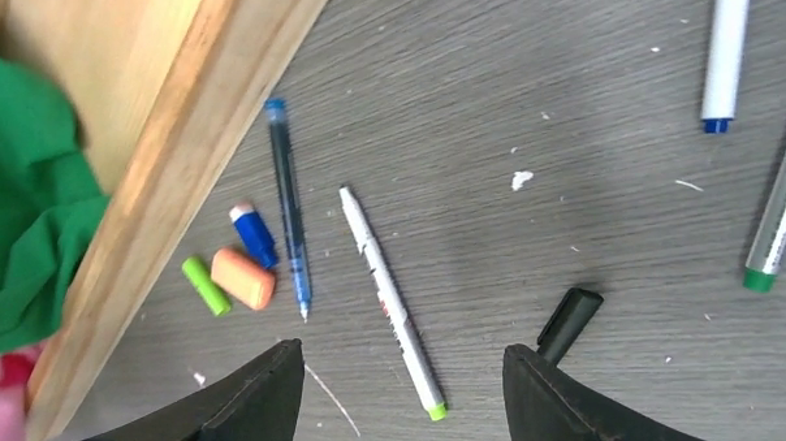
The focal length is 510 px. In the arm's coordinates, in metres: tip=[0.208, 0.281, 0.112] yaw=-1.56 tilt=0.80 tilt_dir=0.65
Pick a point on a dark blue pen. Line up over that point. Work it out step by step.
Dark blue pen: at (276, 108)
Going straight down, the gripper lands at: (520, 283)
Offset right in the image ≈ -0.134 m
Offset up in the image ≈ 0.080 m
Image right, in the arm's axes = (cos(yaw), sin(yaw)) = (cos(-1.56), sin(-1.56)) = (0.011, -1.000)
Image up, in the arm's axes = (-sin(yaw), cos(yaw)) = (1.000, 0.011)
Move = offset right × image right + offset up × image up = -0.134 × (0.011, -1.000) + 0.080 × (1.000, 0.011) = (0.079, 0.135) m
Target = tip + move = (0.208, 0.281) + (0.079, 0.135) = (0.287, 0.416) m
Length of the move = √(0.079² + 0.135²) = 0.156 m
Lined up before the move (within 0.02 m)? 0.156 ≥ 0.02, so no
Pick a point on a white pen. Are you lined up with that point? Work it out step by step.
White pen: at (414, 358)
Going straight down, the gripper lands at: (520, 283)
Offset right in the image ≈ -0.051 m
Offset up in the image ≈ -0.044 m
Image right, in the arm's axes = (cos(yaw), sin(yaw)) = (cos(-1.56), sin(-1.56)) = (0.011, -1.000)
Image up, in the arm's axes = (-sin(yaw), cos(yaw)) = (1.000, 0.011)
Move = offset right × image right + offset up × image up = -0.051 × (0.011, -1.000) + (-0.044) × (1.000, 0.011) = (-0.045, 0.051) m
Target = tip + move = (0.208, 0.281) + (-0.045, 0.051) = (0.163, 0.332) m
Length of the move = √((-0.045)² + 0.051²) = 0.068 m
Lined up (within 0.02 m)? 0.068 ≥ 0.02, so no
